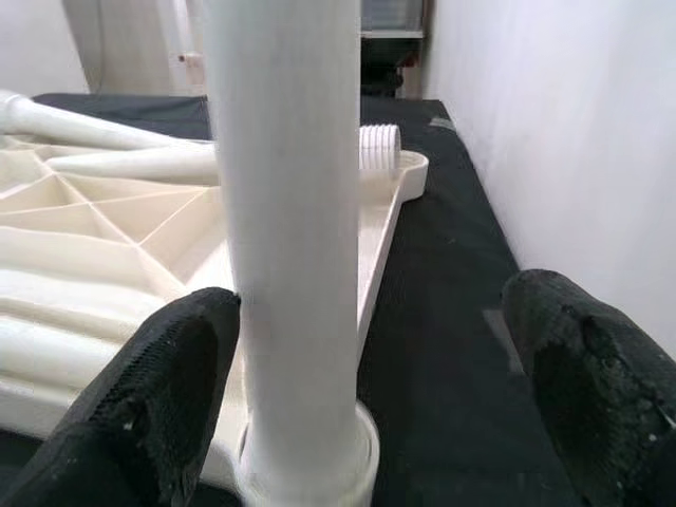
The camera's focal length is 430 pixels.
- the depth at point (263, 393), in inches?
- 4.5 in from the camera.
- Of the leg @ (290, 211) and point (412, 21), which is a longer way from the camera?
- Point (412, 21) is the farther one.
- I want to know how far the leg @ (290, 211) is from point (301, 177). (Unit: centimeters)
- I'd say 0.8 cm.
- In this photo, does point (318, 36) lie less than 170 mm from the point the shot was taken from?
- Yes
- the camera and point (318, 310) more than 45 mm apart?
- Yes
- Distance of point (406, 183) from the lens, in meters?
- The depth is 0.437 m.
